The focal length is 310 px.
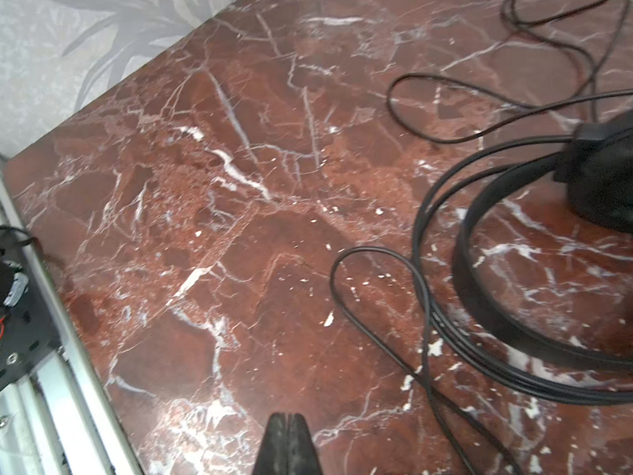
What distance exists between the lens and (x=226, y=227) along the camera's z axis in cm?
32.1

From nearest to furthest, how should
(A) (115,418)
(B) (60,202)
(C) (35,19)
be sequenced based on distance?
1. (A) (115,418)
2. (B) (60,202)
3. (C) (35,19)

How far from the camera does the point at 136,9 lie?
0.532 meters

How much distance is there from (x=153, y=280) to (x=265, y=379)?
0.154 meters

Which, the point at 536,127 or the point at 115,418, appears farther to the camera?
the point at 536,127

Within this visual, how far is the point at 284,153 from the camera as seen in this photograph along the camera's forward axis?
36.8 centimetres

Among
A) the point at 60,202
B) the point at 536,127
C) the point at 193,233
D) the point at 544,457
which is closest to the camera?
the point at 544,457

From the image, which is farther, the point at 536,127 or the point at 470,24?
the point at 470,24

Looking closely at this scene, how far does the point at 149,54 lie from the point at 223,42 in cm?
18.5

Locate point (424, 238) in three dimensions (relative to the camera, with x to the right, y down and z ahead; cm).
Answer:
(9.6, 0.2, 29.4)

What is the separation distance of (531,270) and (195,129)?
40.2 centimetres

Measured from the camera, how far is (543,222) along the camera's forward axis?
0.954 ft

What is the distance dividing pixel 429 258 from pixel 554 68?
0.277m

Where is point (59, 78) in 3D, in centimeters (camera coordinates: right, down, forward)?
(-44.2, -25.6, 49.2)

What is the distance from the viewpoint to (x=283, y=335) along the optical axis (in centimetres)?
25.9

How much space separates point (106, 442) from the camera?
225mm

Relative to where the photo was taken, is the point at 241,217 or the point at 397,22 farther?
the point at 397,22

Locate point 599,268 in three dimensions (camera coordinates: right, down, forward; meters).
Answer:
(0.219, 0.024, 0.266)

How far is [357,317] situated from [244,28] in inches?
19.70

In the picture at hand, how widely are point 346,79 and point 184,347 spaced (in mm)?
366

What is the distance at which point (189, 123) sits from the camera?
0.418m

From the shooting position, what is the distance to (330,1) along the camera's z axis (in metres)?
0.533

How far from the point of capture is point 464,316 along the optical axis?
0.256 meters
